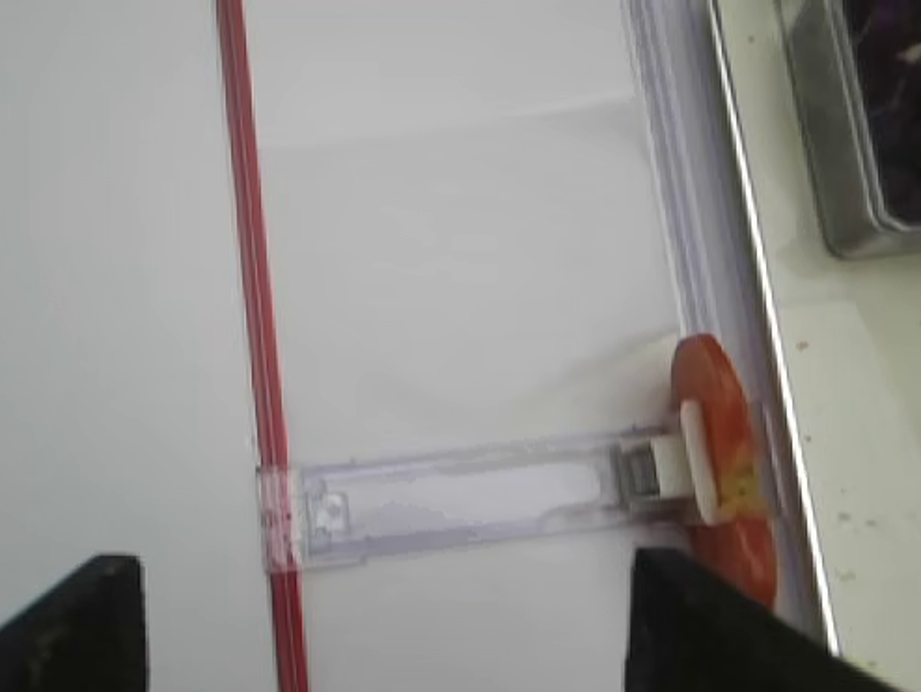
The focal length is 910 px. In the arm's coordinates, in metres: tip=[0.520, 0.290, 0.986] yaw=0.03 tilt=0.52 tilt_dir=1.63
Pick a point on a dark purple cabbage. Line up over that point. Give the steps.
Dark purple cabbage: pixel (914, 45)
Where the gripper would land: (388, 562)
Error right in the picture ≈ 0.194 m
Error up in the picture ≈ 0.185 m
Picture right, in the arm's axes = (cos(yaw), sin(yaw)) = (cos(0.03), sin(0.03)) = (1.000, 0.030)
Picture up, in the arm's axes = (-sin(yaw), cos(yaw)) = (-0.030, 1.000)
Move = error right × picture right + error up × picture up = 0.194 × (1.000, 0.030) + 0.185 × (-0.030, 1.000) = (0.188, 0.191) m
Goal = tip + move = (0.520, 0.290) + (0.188, 0.191) = (0.708, 0.481) m
Distance to move = √(0.188² + 0.191²) = 0.268 m
Lined up before the move (within 0.02 m)? 0.268 ≥ 0.02, so no
